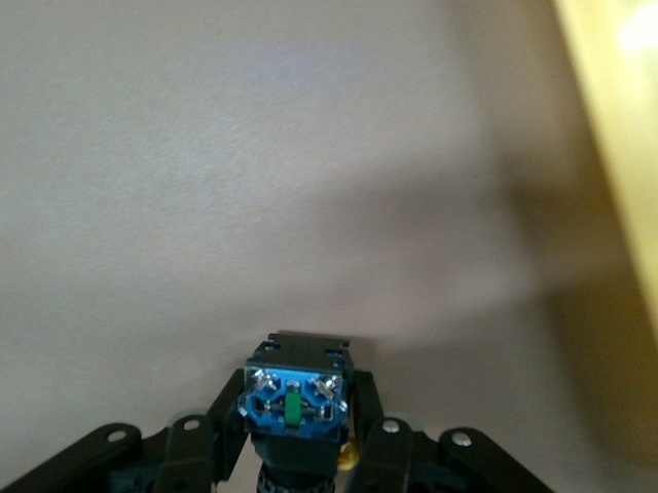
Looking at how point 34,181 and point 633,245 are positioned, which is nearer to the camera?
point 633,245

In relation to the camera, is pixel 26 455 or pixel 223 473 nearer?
pixel 223 473

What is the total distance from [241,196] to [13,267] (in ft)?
0.367

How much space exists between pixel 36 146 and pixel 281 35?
4.46 inches

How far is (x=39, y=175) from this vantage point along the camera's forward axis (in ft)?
0.551

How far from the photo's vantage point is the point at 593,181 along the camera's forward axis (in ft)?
0.457

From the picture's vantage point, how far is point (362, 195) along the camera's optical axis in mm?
153

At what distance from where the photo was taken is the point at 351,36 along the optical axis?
0.472 ft

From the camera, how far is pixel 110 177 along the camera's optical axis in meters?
0.164

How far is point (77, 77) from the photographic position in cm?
15.9

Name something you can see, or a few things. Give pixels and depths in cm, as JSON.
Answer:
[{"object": "blue relay", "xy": [292, 401], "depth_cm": 12.9}]

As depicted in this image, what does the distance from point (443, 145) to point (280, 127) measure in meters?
0.062

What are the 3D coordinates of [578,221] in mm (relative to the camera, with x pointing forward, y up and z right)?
(142, 10, 89)

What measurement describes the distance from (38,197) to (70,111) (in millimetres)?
40

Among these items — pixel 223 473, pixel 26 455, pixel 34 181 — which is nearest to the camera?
pixel 223 473

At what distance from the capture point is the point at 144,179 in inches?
6.40

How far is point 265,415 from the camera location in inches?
5.13

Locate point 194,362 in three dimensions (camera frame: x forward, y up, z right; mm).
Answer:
(173, -50, -60)
